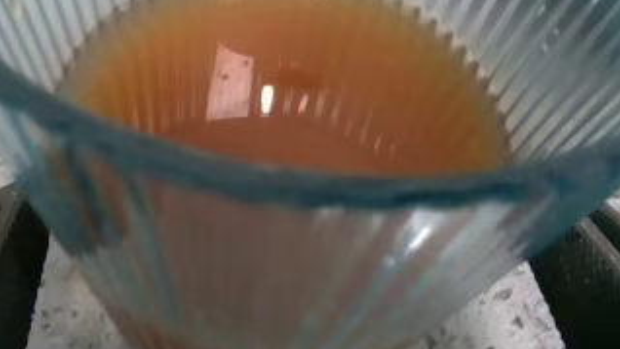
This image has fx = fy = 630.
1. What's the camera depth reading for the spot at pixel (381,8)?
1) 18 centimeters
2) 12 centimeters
2
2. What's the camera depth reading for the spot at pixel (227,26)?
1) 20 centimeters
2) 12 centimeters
2
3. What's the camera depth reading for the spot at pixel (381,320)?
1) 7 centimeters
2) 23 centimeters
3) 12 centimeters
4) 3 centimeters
1
